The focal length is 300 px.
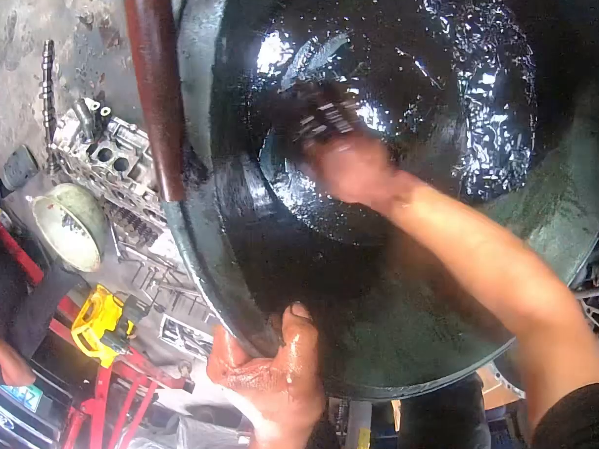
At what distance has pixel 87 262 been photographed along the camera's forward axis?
0.80 m

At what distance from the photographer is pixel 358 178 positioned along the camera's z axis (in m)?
0.33

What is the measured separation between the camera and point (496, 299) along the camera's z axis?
0.815 ft

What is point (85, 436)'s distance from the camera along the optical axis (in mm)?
1016

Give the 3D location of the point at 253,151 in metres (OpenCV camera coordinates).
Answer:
(-0.056, -0.091, 0.363)

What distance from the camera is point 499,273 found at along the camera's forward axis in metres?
0.25

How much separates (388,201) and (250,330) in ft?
0.72

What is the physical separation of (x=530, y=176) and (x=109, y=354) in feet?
4.93

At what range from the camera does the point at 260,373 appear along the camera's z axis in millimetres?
172

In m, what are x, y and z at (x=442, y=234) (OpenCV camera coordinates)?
(0.150, 0.009, 0.294)

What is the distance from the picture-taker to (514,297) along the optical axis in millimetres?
230

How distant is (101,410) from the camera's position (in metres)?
1.12

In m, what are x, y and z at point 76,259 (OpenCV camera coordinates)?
(-0.789, 0.102, 0.846)

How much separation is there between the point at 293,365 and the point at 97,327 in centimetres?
125.6

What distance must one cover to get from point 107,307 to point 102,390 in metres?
0.62

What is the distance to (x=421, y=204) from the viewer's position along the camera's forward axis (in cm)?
30.8
